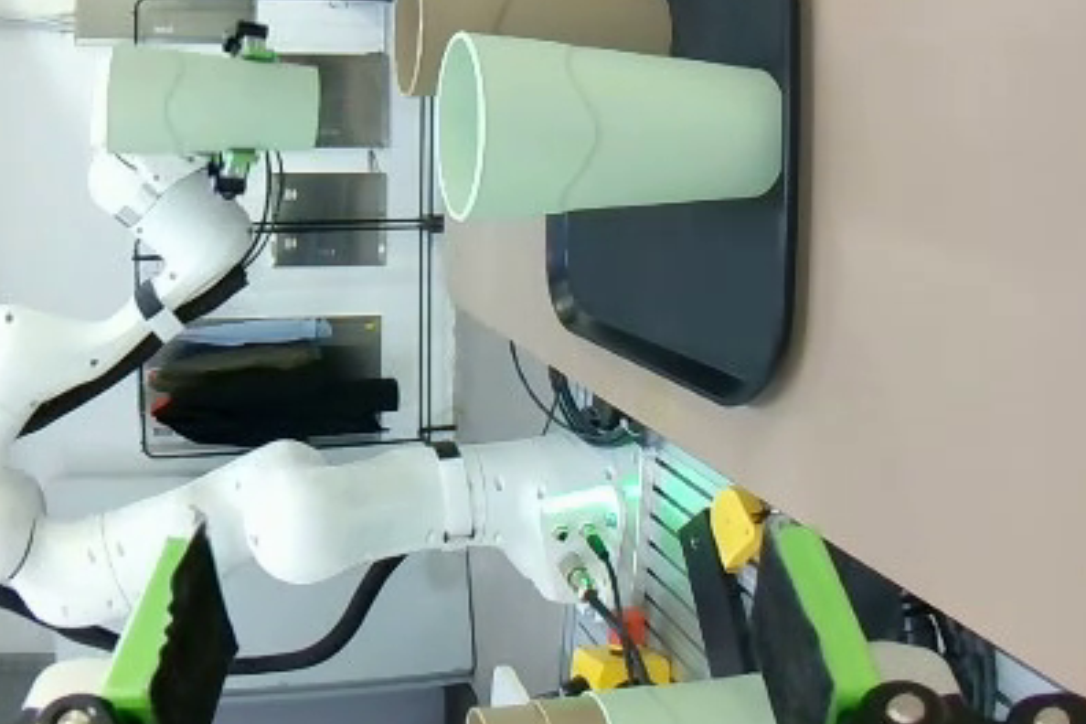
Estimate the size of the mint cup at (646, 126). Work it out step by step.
Real size ≈ 17.1 cm
Edges: (437, 126), (782, 126)
Size in the image = 782 - 437 = 345 px
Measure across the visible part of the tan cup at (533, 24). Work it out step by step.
Real size ≈ 16.7 cm
Edges: (396, 24), (670, 24)
Size in the image = 670 - 396 = 274 px
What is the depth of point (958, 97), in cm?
34.9
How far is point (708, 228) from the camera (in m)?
0.544
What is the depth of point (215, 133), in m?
0.745
